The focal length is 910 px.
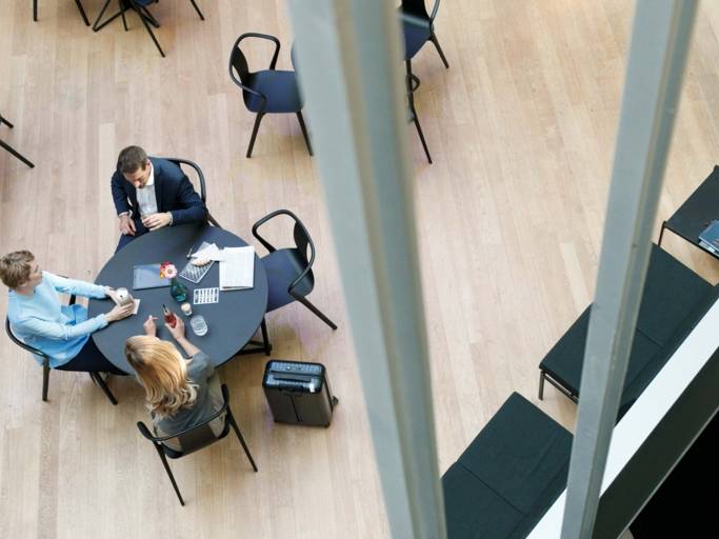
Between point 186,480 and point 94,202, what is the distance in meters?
2.23

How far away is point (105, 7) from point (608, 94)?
12.9ft

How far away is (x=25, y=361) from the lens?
5.82m

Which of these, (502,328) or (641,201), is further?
(502,328)

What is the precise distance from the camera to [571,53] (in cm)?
678

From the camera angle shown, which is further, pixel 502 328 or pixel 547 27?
pixel 547 27

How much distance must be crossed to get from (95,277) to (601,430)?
16.4ft

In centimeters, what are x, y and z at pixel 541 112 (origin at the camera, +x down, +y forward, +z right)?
(-112, 651, 130)

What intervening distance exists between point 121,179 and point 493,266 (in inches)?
94.7

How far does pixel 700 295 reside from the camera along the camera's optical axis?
4987 millimetres

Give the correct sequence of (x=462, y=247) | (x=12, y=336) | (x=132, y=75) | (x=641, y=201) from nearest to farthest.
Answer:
(x=641, y=201) < (x=12, y=336) < (x=462, y=247) < (x=132, y=75)

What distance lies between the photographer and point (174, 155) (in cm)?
662

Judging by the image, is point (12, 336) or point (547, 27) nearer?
point (12, 336)

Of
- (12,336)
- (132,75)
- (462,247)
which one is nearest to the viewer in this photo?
(12,336)

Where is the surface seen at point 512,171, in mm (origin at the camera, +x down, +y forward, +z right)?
(-676, 6275, 1048)

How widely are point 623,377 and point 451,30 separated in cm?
584

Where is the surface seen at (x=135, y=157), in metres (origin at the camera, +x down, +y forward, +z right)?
(-0.64, 5.20, -1.29)

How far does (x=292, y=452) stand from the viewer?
5350 millimetres

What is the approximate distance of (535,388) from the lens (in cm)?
542

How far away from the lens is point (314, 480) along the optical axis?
524cm

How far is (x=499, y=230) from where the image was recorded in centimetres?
603

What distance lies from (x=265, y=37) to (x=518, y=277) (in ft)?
7.65

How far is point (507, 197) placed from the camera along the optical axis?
6.16 metres
